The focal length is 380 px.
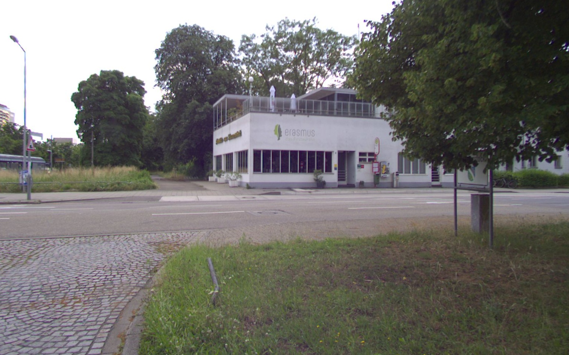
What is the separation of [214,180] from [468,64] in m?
30.5

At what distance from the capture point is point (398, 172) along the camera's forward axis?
1133 inches

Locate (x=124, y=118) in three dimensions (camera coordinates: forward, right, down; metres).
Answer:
(64.15, -28.26, -10.18)

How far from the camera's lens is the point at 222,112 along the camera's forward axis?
36945 mm

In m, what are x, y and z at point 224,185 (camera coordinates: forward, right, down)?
(30.32, -4.88, 0.60)

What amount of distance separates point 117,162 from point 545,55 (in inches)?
2697

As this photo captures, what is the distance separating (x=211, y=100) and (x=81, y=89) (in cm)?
3838

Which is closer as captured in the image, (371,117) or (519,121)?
(519,121)

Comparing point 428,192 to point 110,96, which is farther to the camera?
point 110,96

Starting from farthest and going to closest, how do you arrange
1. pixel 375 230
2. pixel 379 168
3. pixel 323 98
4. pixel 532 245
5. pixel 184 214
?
pixel 323 98 → pixel 379 168 → pixel 184 214 → pixel 375 230 → pixel 532 245

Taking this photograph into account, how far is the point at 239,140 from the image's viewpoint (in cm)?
2693

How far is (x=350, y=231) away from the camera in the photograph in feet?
30.8

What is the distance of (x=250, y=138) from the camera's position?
24543mm

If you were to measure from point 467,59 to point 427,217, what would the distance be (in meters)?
9.00

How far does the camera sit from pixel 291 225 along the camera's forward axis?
9991mm

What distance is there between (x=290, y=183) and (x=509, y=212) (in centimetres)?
1297

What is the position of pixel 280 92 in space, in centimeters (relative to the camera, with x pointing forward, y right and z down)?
(4291, -52, -942)

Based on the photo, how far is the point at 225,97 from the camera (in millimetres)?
38182

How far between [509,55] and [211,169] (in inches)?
1335

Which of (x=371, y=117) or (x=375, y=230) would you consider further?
(x=371, y=117)

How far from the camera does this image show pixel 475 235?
7480 mm

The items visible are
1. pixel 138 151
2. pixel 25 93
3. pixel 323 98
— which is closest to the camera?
pixel 25 93

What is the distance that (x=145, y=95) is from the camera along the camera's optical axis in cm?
7064
